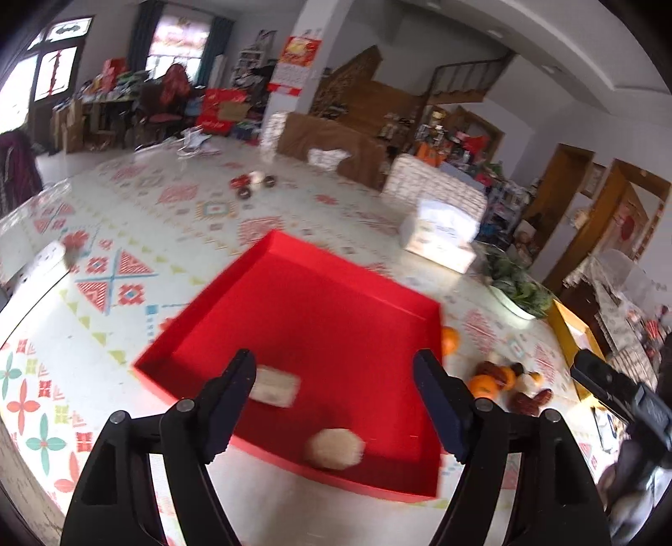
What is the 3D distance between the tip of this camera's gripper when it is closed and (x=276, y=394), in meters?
0.073

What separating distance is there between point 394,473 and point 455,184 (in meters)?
0.981

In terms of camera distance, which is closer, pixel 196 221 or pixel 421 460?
pixel 421 460

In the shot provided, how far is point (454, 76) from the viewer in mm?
3204

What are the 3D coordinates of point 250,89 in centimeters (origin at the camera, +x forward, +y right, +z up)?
(210.3, -91.6, 209.1)

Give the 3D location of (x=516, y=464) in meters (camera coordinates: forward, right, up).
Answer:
(0.188, 0.212, -0.212)

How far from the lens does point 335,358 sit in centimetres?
24.1

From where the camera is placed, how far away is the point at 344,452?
14.9 cm

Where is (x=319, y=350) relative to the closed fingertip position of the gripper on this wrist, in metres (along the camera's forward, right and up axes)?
(0.111, -0.015, -0.029)

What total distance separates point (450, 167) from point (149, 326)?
3018 mm

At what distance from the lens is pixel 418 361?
0.105 meters

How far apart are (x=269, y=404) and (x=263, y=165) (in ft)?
1.928

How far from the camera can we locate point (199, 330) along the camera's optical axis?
209 mm

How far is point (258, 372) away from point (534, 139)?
5.476m

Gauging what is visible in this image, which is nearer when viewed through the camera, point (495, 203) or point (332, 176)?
point (332, 176)

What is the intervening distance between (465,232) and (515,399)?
33.4 centimetres

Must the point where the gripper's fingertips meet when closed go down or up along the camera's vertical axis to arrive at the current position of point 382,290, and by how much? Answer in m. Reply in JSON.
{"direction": "up", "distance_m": 0.026}

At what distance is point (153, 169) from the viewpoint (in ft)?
1.377

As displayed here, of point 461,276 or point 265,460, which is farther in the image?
point 461,276

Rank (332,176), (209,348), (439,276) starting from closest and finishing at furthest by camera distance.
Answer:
(209,348) < (439,276) < (332,176)

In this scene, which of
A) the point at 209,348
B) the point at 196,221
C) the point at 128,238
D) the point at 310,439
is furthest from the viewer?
the point at 196,221

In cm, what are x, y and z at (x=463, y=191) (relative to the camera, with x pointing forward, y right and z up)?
(87.9, 50.2, 35.8)

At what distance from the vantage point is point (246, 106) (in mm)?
2081

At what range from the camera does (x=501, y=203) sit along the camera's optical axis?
3299mm

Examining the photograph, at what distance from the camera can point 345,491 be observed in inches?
5.80

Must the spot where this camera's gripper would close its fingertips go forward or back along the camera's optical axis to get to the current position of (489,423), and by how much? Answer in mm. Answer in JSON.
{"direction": "back", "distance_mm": 68}

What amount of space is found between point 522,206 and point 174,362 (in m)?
4.395
